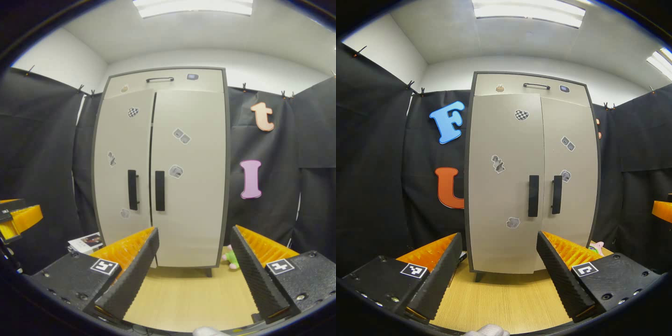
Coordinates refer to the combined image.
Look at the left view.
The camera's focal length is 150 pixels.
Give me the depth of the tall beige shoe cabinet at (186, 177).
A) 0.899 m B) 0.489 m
B) 0.489 m

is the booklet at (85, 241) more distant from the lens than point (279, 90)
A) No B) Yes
A) No

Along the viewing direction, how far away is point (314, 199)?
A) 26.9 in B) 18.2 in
A) 26.9 in

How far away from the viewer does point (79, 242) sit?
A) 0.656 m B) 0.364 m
A) 0.656 m

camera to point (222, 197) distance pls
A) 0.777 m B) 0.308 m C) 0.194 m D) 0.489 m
D) 0.489 m

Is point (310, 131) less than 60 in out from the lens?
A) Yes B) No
A) Yes

